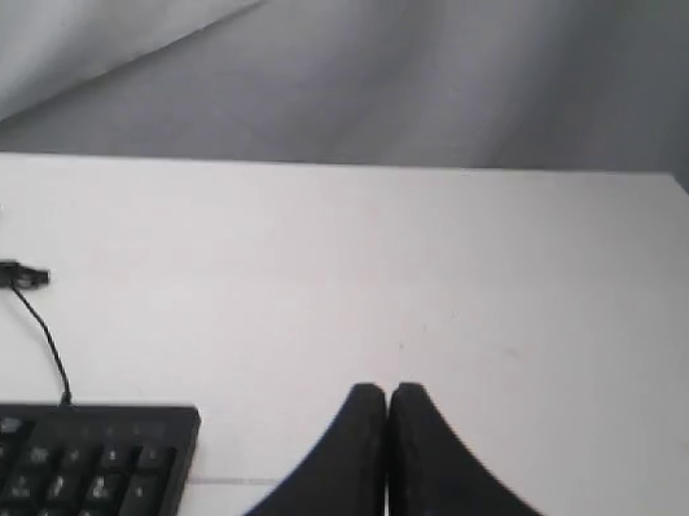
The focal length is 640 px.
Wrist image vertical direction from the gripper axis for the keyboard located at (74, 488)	down
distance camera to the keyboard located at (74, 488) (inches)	12.3
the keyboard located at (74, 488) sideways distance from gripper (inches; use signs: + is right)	-5.8
